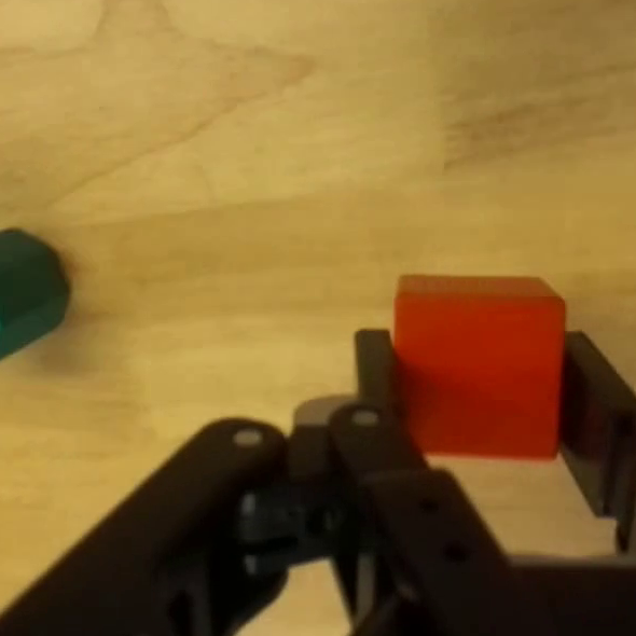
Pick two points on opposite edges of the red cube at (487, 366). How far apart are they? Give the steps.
Actual span ≈ 3.1 cm
Edge pixels: (395, 363), (561, 370)
Apparent span = √((561 - 395)² + (370 - 363)²) = 166 px
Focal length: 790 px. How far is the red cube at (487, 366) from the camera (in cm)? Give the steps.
Depth = focal length · actual span / apparent span = 790 · 3.1 / 166 = 14.8 cm
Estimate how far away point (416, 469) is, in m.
0.113
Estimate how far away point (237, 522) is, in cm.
11.0
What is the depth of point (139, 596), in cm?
8.8
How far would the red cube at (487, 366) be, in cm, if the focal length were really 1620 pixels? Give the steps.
Depth = focal length · actual span / apparent span = 1620 · 3.1 / 166 = 30.3 cm
